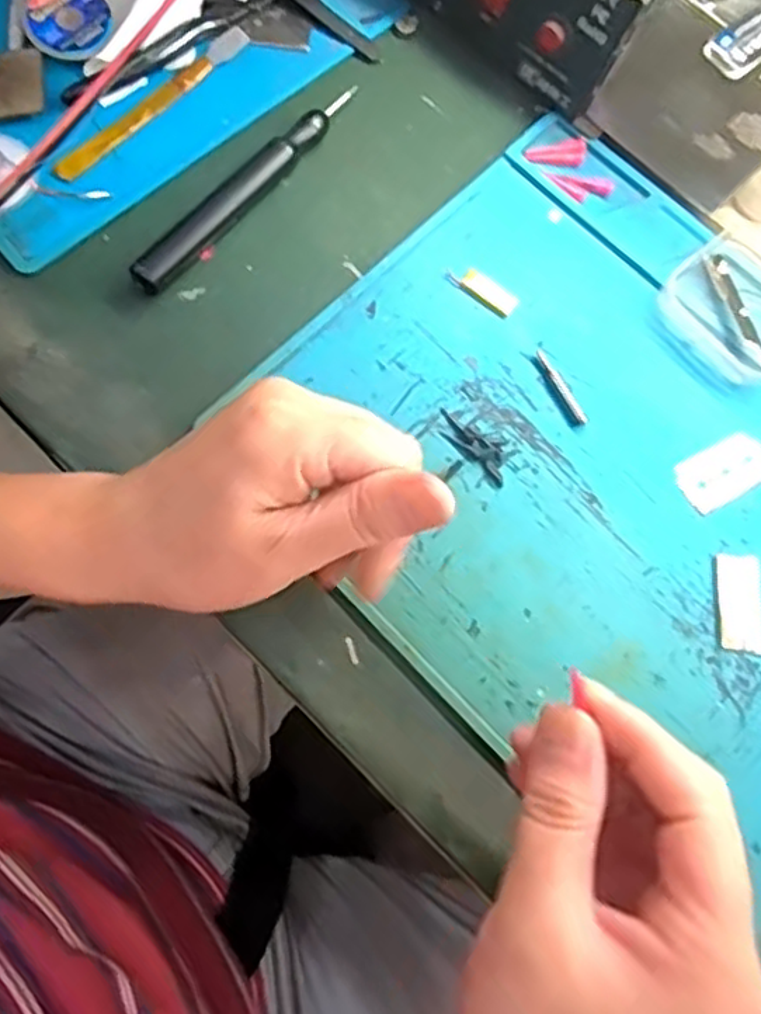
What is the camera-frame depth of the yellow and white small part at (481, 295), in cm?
36.6
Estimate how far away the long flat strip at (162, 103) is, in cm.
39.6
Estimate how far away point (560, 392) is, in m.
0.352
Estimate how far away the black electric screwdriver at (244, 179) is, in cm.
37.4
